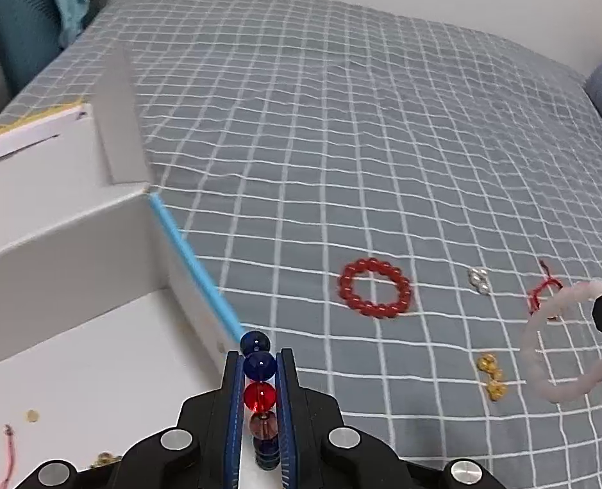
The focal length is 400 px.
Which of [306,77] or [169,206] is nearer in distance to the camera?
[169,206]

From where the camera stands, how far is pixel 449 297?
15.61 inches

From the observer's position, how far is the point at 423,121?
0.675 meters

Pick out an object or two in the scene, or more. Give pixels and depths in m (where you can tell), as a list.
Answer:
- bed [387,139]: 0.608 m
- red bead bracelet [376,289]
- pale pink bead bracelet [568,343]
- white box [16,300]: 0.244 m

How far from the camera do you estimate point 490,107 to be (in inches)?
30.91

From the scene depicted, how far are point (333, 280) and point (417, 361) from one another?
115 millimetres

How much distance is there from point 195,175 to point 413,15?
91.2 centimetres

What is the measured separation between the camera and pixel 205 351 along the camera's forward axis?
0.316 m

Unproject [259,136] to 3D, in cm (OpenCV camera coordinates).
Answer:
(-5.9, -15.9, 56.4)

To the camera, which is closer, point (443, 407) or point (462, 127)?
point (443, 407)

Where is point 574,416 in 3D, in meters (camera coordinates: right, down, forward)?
(0.293, 0.169, 0.310)

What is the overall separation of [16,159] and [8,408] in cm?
29.4

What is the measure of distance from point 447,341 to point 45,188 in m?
0.484

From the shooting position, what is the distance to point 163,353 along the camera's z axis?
30.9 centimetres

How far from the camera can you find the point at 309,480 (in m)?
0.065

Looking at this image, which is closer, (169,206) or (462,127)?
(169,206)

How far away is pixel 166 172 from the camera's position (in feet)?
1.569

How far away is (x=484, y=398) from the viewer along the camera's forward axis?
0.320 metres
